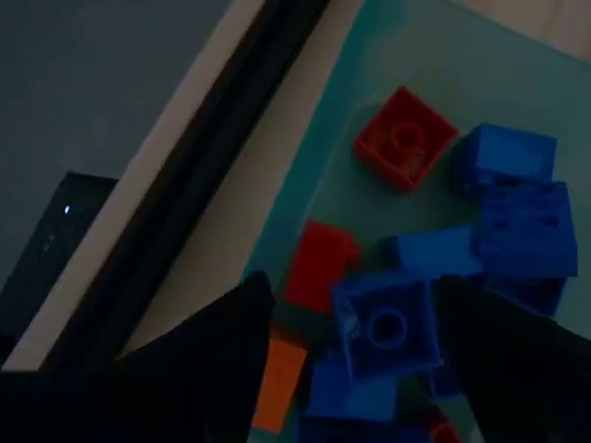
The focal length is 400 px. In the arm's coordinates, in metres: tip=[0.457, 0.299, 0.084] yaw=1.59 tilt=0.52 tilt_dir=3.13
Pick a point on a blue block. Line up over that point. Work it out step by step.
Blue block: pixel (387, 326)
Where the gripper would land: (353, 295)
Error right in the image: about 0.013 m
Error up in the image: about -0.011 m
Image right, in the arm's axes = (cos(yaw), sin(yaw)) = (cos(1.59), sin(1.59)) = (-0.019, 1.000)
Image up, in the arm's axes = (-sin(yaw), cos(yaw)) = (-1.000, -0.019)
Move = error right * image right + error up * image up = 0.013 * (-0.019, 1.000) + (-0.011) * (-1.000, -0.019) = (0.011, 0.013) m
Goal = tip + move = (0.457, 0.299) + (0.011, 0.013) = (0.468, 0.312) m
Distance to move = sqrt(0.011^2 + 0.013^2) = 0.017 m
Lined up to begin with (within 0.02 m)? 0.017 < 0.02, so yes
